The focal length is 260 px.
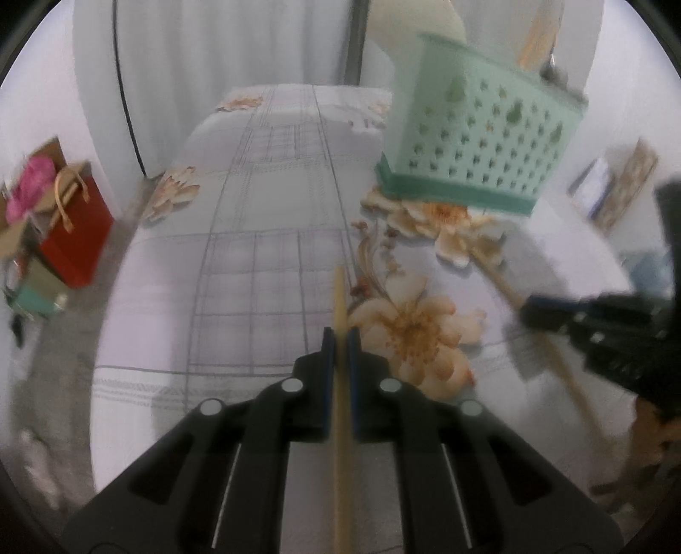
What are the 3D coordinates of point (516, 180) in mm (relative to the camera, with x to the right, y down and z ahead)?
(169, -88, 203)

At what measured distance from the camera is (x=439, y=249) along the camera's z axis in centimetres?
18.7

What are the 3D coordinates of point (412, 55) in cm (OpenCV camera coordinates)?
(4.7, -14.6, 12.8)

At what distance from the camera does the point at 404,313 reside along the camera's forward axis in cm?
15.2

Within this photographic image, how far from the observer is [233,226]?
178 millimetres

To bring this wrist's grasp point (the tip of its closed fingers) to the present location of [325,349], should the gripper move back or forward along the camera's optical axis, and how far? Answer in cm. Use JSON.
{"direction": "back", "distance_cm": 2.8}

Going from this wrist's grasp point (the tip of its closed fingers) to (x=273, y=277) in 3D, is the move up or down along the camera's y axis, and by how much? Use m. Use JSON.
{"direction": "up", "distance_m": 0.031}

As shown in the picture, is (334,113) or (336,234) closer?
(336,234)

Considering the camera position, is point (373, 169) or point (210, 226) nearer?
point (210, 226)

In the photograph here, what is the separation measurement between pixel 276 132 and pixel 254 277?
8.44 inches

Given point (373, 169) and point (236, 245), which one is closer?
point (236, 245)

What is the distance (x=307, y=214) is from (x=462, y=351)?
0.475 feet

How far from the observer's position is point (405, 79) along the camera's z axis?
0.149 meters

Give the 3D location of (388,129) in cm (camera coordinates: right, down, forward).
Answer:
(4.0, -12.4, 20.2)

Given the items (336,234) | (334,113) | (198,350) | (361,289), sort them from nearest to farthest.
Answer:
1. (198,350)
2. (361,289)
3. (336,234)
4. (334,113)

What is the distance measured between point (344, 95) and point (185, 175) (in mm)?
347

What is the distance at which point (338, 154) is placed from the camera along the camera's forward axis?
25.6cm

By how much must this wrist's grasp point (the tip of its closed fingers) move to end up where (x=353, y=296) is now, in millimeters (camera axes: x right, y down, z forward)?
(7, -20, 25)

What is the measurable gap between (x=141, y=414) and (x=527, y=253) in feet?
1.030

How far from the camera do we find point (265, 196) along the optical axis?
0.660ft

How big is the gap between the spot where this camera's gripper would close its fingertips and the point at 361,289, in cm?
3.9

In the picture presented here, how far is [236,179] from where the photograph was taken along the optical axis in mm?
213

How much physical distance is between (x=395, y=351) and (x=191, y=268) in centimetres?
13.7

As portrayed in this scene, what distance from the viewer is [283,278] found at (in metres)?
0.157

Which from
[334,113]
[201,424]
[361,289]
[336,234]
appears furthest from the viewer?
[334,113]

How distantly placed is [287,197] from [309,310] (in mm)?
103

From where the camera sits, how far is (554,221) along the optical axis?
244 mm
